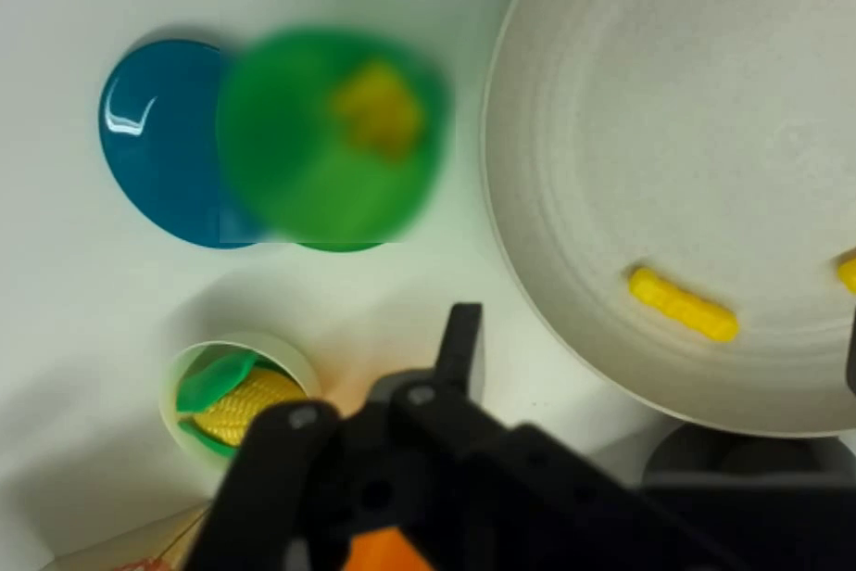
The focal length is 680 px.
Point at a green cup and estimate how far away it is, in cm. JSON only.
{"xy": [333, 194], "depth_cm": 26.3}
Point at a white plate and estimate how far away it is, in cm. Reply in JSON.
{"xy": [794, 69], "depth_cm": 26.9}
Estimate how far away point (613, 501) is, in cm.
8.4
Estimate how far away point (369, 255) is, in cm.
33.0
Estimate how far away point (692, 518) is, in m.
0.086
